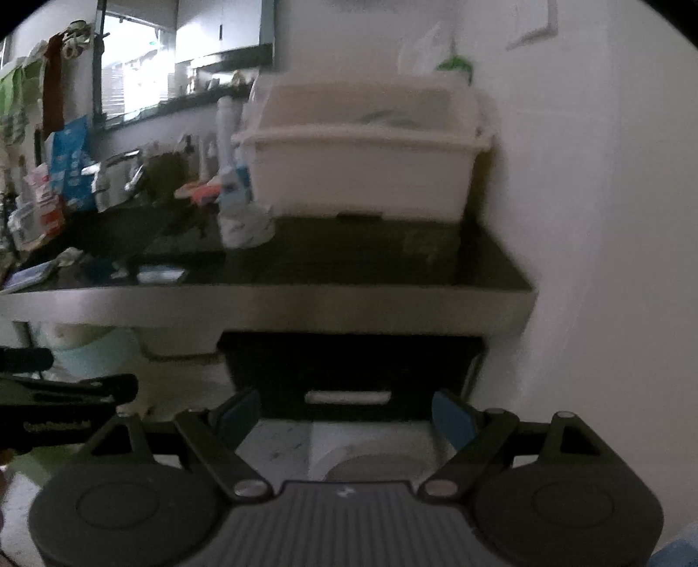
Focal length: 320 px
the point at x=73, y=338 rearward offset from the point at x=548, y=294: 26.3 centimeters
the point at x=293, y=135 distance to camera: 42.9 centimeters
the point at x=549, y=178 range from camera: 32.0 centimeters
